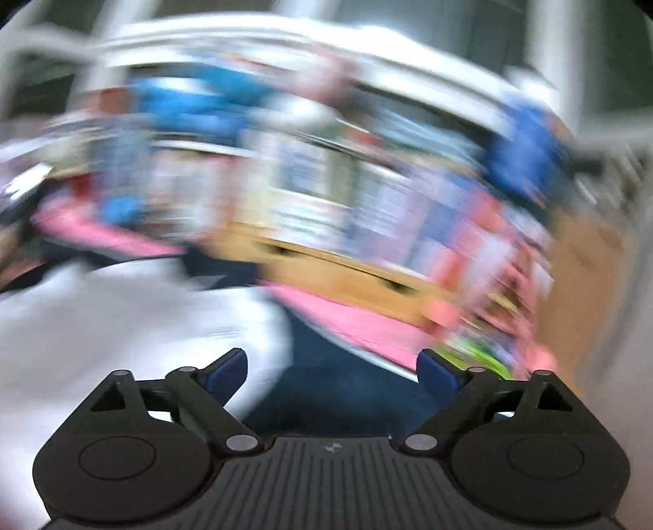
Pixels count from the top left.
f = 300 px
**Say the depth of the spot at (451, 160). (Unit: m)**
0.570 m

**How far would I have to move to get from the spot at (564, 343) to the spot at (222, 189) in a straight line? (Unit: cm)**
72.8 cm

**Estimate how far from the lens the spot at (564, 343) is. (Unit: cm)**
39.1 cm

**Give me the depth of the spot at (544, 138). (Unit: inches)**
18.1 in

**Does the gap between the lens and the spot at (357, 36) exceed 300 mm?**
yes

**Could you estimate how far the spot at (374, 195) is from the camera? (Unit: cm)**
59.0 cm

